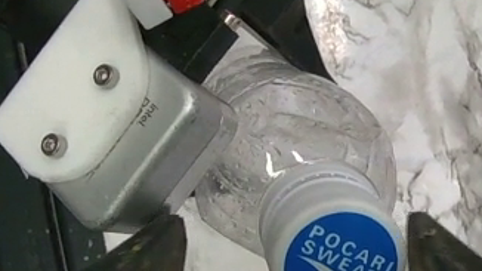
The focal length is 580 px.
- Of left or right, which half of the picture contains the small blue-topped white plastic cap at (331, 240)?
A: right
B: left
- A: right
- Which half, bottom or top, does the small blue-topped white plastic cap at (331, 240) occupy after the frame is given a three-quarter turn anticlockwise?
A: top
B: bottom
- B: bottom
